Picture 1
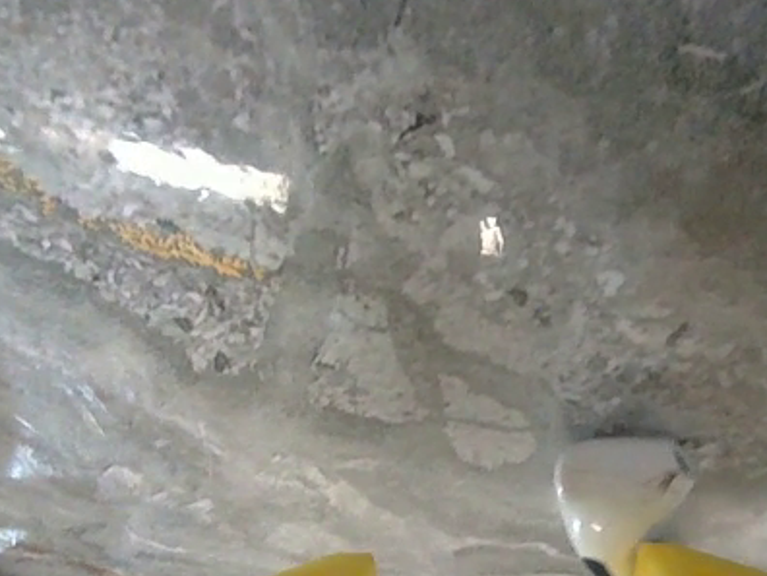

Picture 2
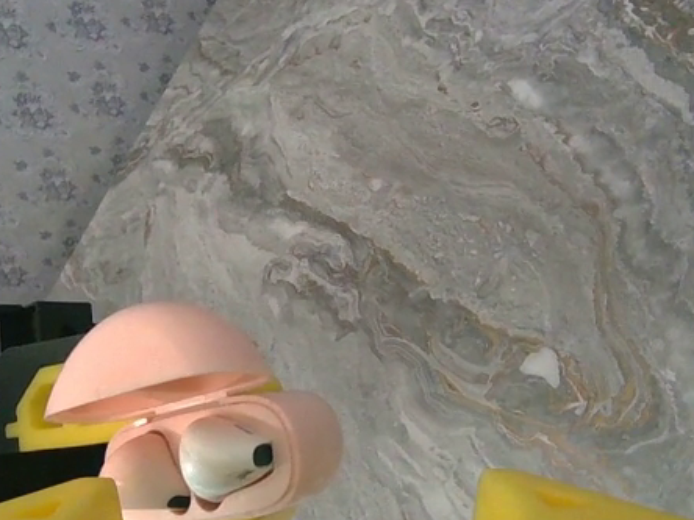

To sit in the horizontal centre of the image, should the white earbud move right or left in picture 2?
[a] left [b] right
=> [b] right
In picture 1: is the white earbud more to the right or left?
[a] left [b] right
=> [b] right
